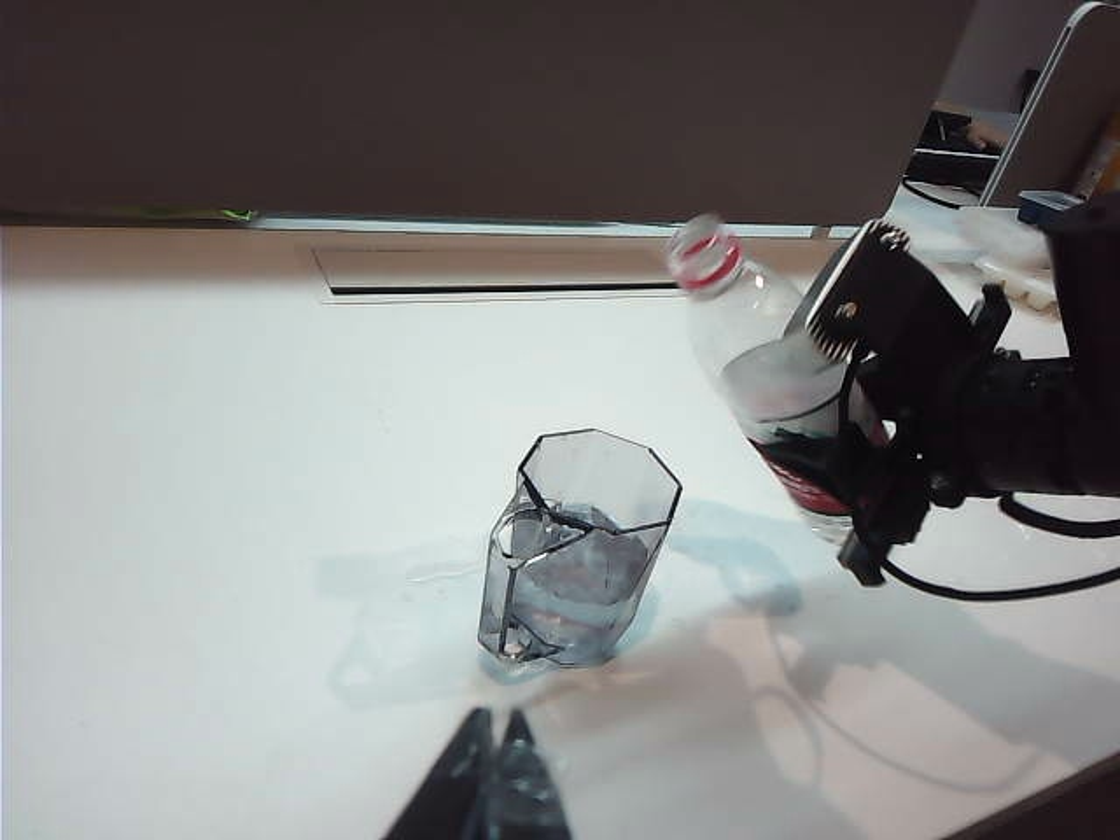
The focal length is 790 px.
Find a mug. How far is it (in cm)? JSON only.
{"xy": [578, 552], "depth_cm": 35.4}
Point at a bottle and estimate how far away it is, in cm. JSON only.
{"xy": [751, 342], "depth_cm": 36.1}
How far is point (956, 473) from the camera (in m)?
0.35
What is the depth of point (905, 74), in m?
0.95
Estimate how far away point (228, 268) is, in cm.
68.9
